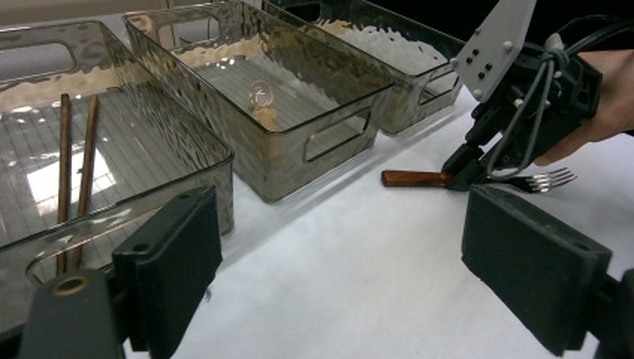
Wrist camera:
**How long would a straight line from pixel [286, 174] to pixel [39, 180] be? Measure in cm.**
Approximately 21 centimeters.

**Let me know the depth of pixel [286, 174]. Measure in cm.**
Looks like 27 centimeters.

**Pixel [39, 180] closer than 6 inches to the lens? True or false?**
false

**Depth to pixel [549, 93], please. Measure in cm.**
Maybe 23 centimeters.

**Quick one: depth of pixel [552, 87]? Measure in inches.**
I'd estimate 9 inches.

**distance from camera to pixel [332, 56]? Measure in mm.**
Pixel [332, 56] sits about 356 millimeters away.

